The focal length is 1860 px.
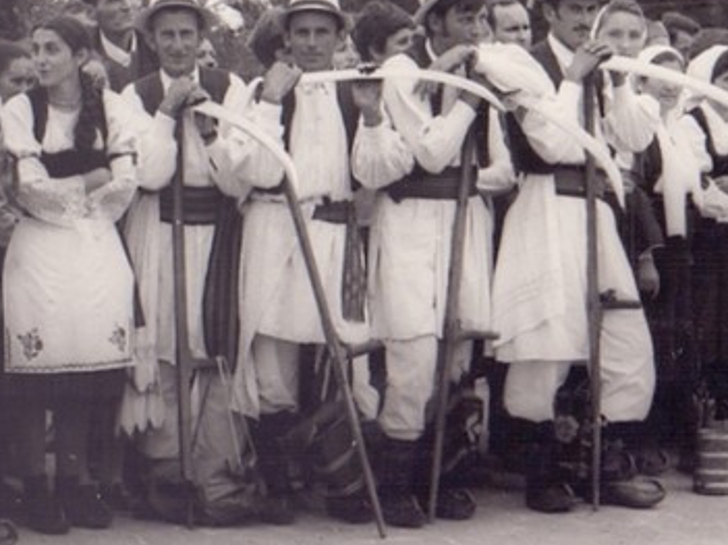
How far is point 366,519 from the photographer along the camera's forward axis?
20.3 ft

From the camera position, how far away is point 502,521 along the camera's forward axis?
628 cm

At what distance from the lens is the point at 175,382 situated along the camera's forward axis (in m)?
6.28

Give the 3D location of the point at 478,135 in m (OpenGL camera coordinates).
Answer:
(0.39, 0.47, -6.40)

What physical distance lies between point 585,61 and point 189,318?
64.0 inches

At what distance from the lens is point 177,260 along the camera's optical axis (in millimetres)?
6104

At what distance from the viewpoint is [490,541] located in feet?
19.6

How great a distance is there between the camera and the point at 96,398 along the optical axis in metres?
6.04

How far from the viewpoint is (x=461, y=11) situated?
6374 mm

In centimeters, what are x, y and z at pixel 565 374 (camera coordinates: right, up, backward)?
(72, -36, -672)

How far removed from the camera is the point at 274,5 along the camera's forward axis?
20.8ft

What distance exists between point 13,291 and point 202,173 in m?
0.77

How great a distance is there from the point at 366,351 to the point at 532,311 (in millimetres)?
620

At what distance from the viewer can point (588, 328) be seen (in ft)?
21.4

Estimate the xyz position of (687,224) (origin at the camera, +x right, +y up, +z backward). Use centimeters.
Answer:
(123, 18, -714)

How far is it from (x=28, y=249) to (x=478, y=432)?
5.96 ft

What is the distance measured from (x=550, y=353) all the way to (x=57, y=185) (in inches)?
72.0

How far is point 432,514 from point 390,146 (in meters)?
1.24
